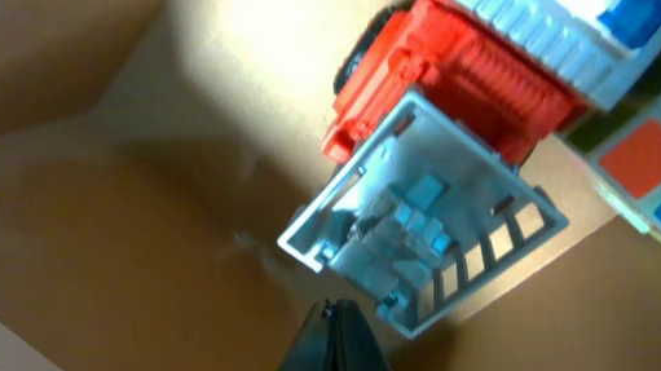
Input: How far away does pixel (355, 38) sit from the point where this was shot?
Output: 6.0 in.
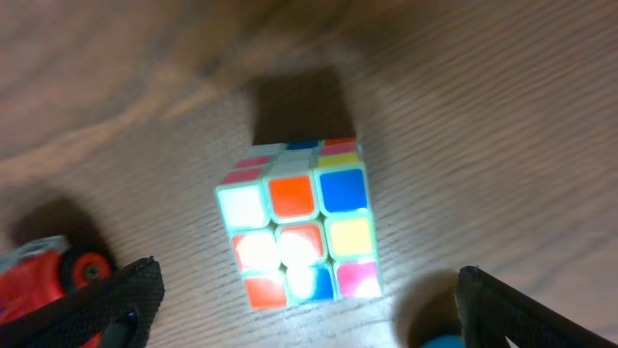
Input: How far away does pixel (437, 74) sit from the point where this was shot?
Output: 5.9 in.
